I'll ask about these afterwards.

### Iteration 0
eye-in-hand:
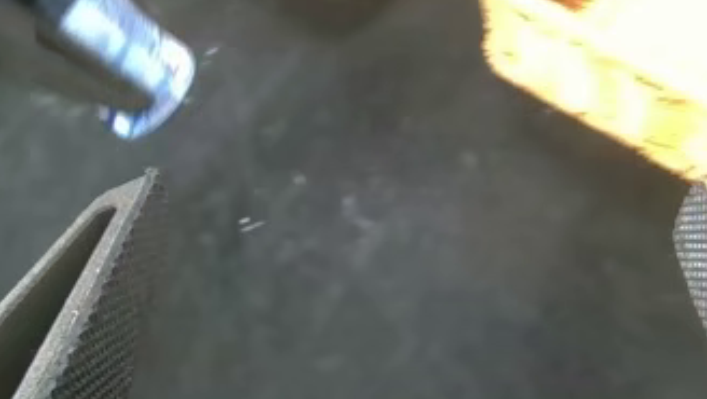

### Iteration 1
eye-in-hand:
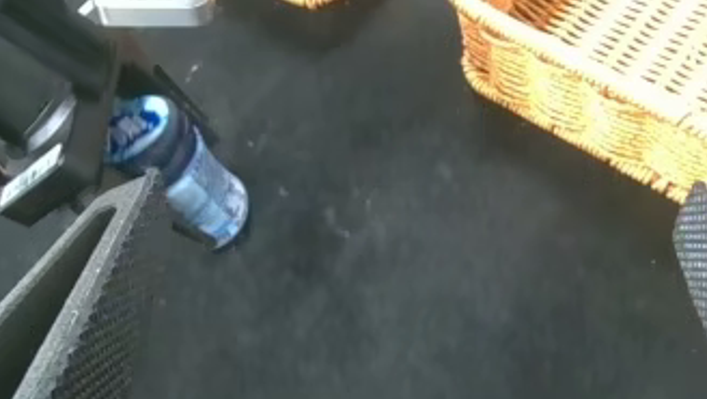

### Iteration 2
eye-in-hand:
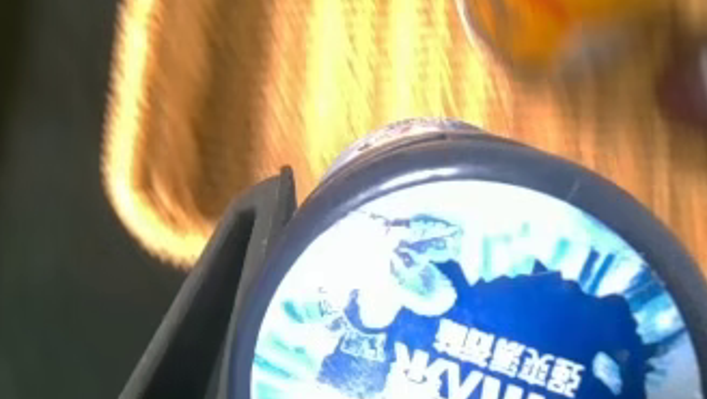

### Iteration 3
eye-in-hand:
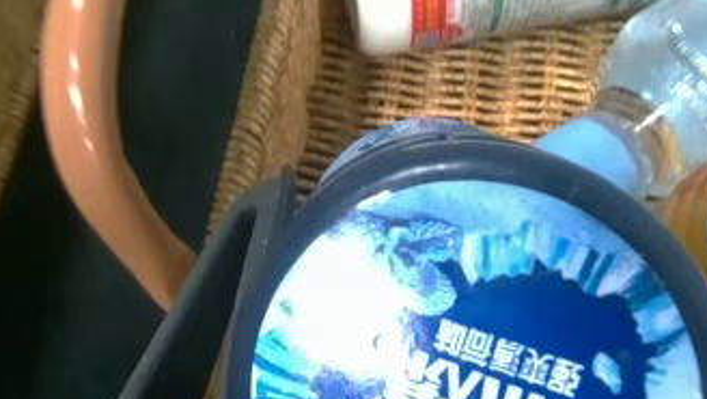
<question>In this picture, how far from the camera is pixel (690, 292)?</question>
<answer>roughly 0.065m</answer>
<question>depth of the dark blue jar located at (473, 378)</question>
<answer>roughly 0.066m</answer>
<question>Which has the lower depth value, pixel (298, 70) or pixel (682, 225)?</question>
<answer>pixel (682, 225)</answer>
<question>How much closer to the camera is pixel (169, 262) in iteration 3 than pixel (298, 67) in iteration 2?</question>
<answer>0.126m</answer>
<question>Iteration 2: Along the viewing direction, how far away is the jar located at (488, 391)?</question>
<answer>roughly 0.066m</answer>
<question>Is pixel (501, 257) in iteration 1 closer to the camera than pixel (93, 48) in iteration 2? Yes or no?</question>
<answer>no</answer>
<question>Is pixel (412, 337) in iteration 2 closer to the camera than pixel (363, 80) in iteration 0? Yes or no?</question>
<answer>yes</answer>
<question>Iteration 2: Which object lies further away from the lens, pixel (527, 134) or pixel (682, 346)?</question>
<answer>pixel (527, 134)</answer>
